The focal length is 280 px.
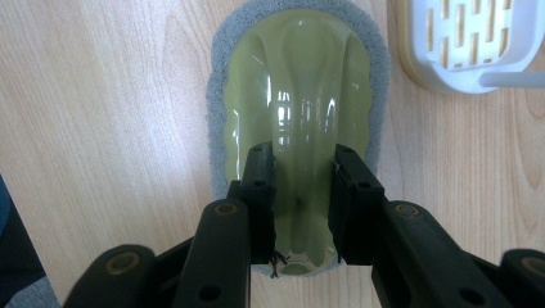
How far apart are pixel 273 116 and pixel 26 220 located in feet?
0.641

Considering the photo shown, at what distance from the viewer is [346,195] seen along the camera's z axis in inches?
3.05

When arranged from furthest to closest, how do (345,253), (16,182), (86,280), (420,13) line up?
1. (16,182)
2. (420,13)
3. (345,253)
4. (86,280)

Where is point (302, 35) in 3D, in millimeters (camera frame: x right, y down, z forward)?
(9, -33, 78)

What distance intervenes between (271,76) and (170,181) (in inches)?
4.94

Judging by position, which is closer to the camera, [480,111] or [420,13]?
[420,13]

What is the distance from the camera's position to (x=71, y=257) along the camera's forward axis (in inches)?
7.50

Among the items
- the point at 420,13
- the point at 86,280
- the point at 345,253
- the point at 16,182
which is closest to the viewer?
the point at 86,280

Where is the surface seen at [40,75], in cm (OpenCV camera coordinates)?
(-13.3, -4.5, 15.9)

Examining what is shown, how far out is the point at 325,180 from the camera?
0.090m

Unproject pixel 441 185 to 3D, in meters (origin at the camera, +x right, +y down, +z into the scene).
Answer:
(0.118, 0.022, 0.193)

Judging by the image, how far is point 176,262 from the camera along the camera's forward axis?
0.066 metres

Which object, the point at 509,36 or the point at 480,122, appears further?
the point at 480,122

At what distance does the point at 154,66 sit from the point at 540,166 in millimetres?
264

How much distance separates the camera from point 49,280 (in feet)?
0.638

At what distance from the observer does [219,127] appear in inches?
4.13

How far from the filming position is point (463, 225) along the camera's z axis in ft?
0.665

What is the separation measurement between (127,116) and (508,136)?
24.7cm

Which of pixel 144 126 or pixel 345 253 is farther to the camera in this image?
pixel 144 126

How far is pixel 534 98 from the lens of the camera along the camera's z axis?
0.180 metres

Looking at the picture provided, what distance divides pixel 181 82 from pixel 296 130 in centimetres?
10.7

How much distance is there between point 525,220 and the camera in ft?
0.671

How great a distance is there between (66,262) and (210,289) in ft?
0.658
